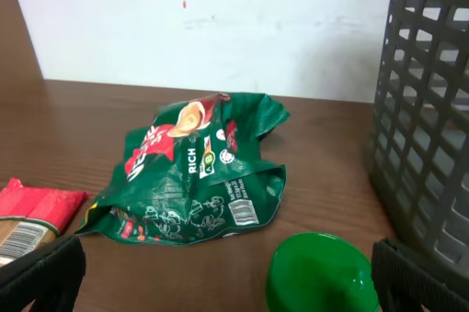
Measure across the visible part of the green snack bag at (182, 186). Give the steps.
Actual span ≈ 15.9 cm
Edges: (180, 244), (186, 101)
Span in the image = √((186 − 180)² + (244 − 101)²) = 143 px
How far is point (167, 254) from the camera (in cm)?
29.2
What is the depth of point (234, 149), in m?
0.30
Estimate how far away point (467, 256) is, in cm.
21.6
